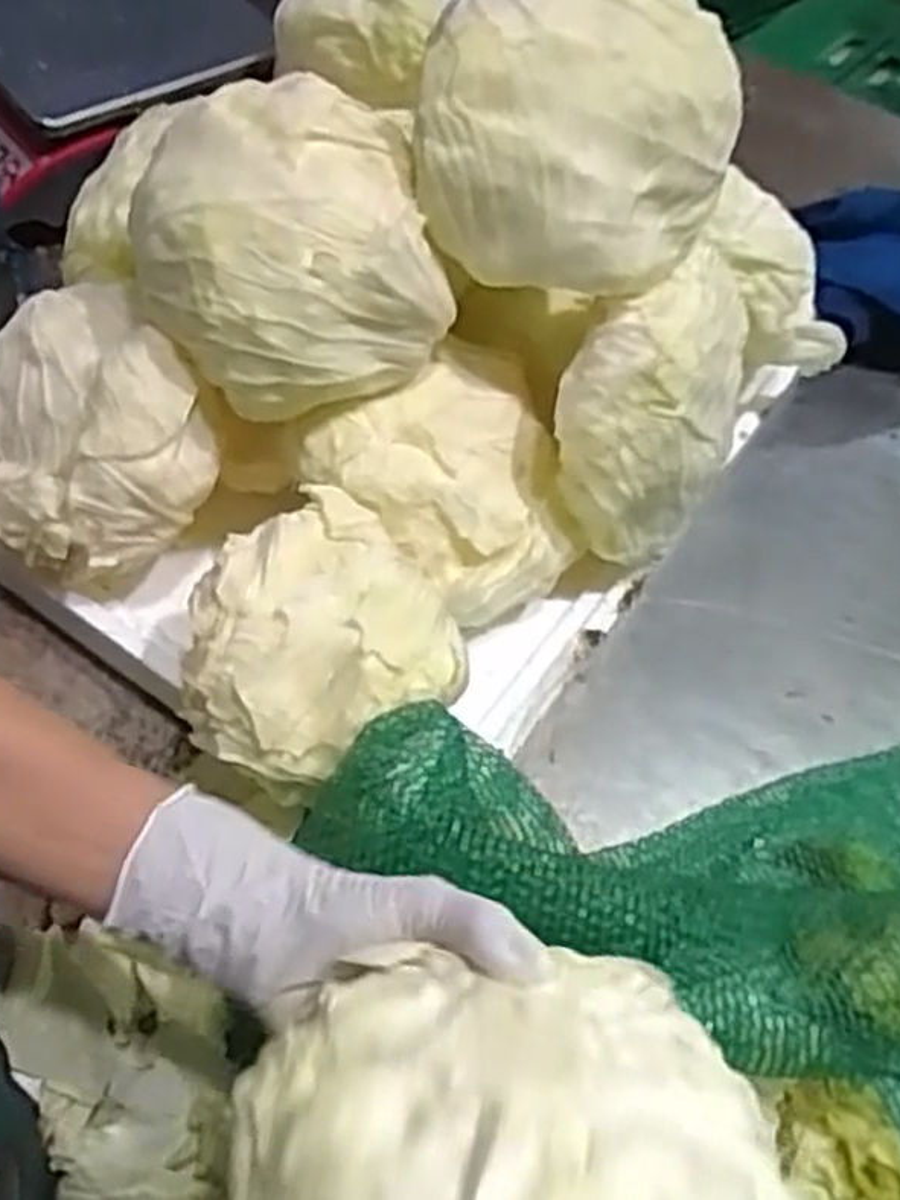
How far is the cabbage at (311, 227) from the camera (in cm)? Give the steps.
Endpoints: (289, 74), (289, 420)
Real size ≈ 17.6 cm
Apparent size = 420 - 74 = 346 px
Focal length ≈ 1120 px
Distance = focal length × real size / apparent size = 1120 × 17.6 / 346 = 57.0 cm
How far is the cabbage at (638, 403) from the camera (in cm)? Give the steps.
Endpoints: (731, 269), (579, 529)
Real size ≈ 16.9 cm
Apparent size = √((731 - 579)² + (529 - 269)²) = 301 px
Distance = focal length × real size / apparent size = 1120 × 16.9 / 301 = 62.9 cm
